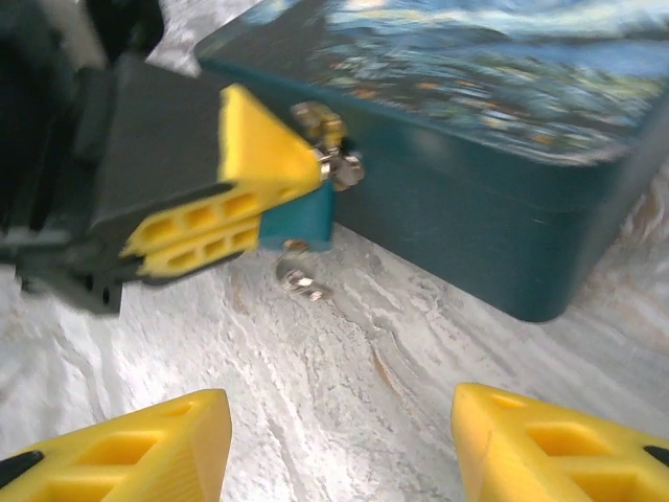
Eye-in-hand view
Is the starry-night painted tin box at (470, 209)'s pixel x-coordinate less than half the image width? no
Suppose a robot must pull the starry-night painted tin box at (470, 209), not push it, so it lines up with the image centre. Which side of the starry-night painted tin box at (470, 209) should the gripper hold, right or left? left
